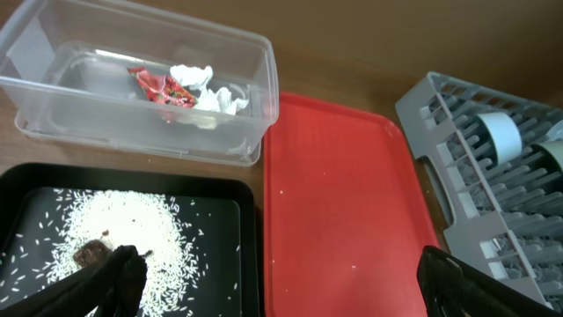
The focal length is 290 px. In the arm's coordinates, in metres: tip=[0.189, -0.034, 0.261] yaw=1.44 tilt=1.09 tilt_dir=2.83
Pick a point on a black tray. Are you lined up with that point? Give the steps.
Black tray: pixel (30, 180)
Where the gripper would land if it went straight down: below the picture
Error right in the picture ≈ -0.207 m
Error up in the picture ≈ 0.131 m
Picture right, in the arm's axes = (cos(yaw), sin(yaw)) = (cos(1.44), sin(1.44)) = (0.130, 0.991)
Picture up, in the arm's axes = (-sin(yaw), cos(yaw)) = (-0.991, 0.130)
Move = error right * picture right + error up * picture up = -0.207 * (0.130, 0.991) + 0.131 * (-0.991, 0.130) = (-0.157, -0.188) m
Target = tip + move = (0.189, -0.034) + (-0.157, -0.188) = (0.032, -0.222) m
Length of the move = sqrt((-0.157)^2 + (-0.188)^2) = 0.245 m
Lined up (within 0.02 m)? 0.245 >= 0.02, so no
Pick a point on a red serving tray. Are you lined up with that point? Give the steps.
Red serving tray: pixel (348, 230)
Where the gripper would land if it went straight down: below the picture
Error right in the picture ≈ 0.202 m
Error up in the picture ≈ 0.134 m
Picture right, in the arm's axes = (cos(yaw), sin(yaw)) = (cos(1.44), sin(1.44)) = (0.130, 0.991)
Picture up, in the arm's axes = (-sin(yaw), cos(yaw)) = (-0.991, 0.130)
Move = error right * picture right + error up * picture up = 0.202 * (0.130, 0.991) + 0.134 * (-0.991, 0.130) = (-0.107, 0.218) m
Target = tip + move = (0.189, -0.034) + (-0.107, 0.218) = (0.082, 0.184) m
Length of the move = sqrt((-0.107)^2 + 0.218^2) = 0.243 m
Lined up (within 0.02 m)? 0.243 >= 0.02, so no
